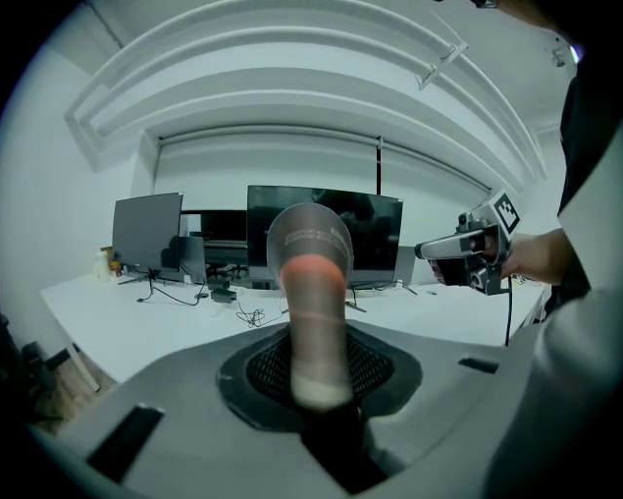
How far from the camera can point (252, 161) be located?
2.863ft

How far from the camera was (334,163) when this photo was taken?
928 mm

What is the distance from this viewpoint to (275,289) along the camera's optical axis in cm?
73.5

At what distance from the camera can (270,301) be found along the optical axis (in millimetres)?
624

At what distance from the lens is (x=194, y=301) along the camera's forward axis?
1.723 ft

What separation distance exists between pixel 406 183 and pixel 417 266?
687 mm

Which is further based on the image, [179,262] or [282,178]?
[282,178]

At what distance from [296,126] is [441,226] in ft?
4.727

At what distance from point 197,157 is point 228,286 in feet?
3.180

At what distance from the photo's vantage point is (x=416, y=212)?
40.71 inches

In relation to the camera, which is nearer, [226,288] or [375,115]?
[226,288]

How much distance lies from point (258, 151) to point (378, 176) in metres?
0.865

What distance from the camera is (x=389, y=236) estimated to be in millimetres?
574

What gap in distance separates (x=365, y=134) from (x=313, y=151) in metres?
0.419

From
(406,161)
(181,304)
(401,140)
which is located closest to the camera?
(181,304)

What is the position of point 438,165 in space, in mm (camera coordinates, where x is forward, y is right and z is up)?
(990, 1151, 767)

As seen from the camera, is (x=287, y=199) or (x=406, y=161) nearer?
(x=287, y=199)

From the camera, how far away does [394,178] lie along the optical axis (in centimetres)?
98.2

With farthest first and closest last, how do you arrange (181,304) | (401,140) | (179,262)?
(401,140) → (179,262) → (181,304)

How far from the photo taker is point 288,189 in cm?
51.0

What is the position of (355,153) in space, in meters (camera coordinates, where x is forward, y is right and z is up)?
(0.931, 0.316, 0.689)

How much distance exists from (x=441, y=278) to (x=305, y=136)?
1.111 metres

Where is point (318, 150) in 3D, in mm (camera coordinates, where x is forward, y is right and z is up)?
(906, 46, 678)
